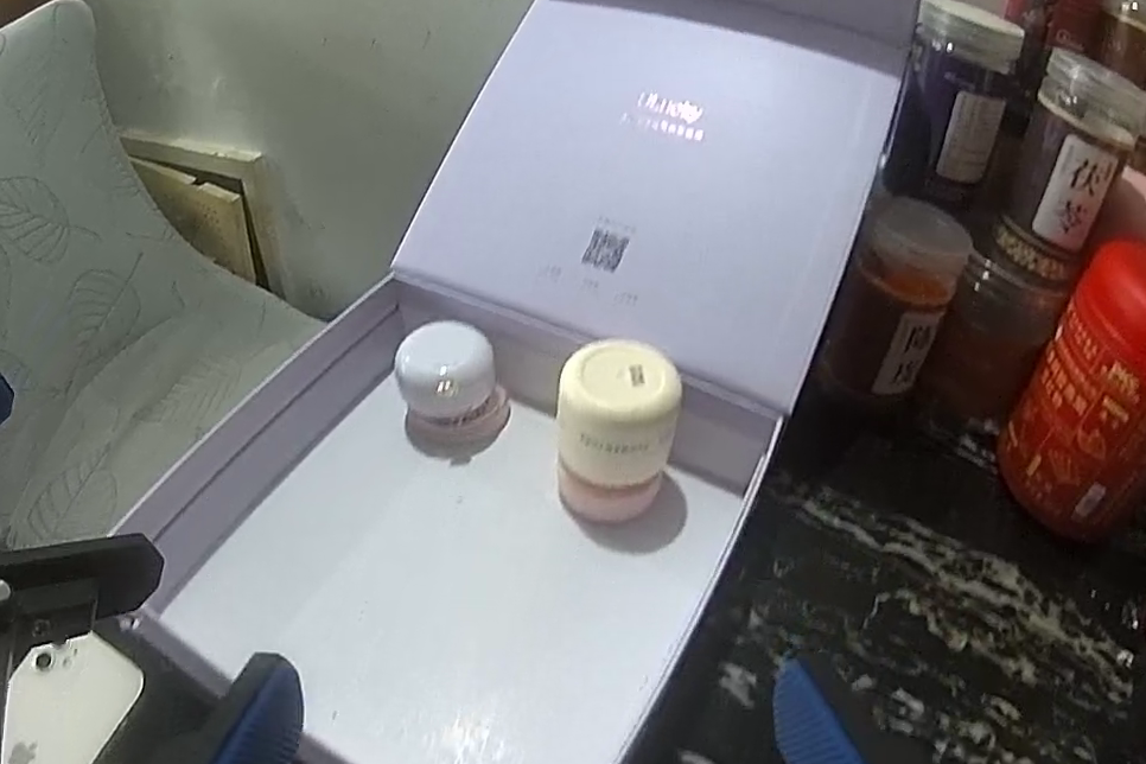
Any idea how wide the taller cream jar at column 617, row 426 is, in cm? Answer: Maybe 5.0cm.
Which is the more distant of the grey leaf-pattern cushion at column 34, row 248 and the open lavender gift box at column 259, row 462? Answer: The grey leaf-pattern cushion lies farther out.
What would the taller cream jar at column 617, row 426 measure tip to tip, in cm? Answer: 8.7cm, roughly.
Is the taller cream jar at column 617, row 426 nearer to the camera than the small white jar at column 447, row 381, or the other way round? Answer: It looks like the taller cream jar is nearer.
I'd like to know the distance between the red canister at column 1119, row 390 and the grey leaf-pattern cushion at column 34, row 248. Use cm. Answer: Estimated: 91.5cm.
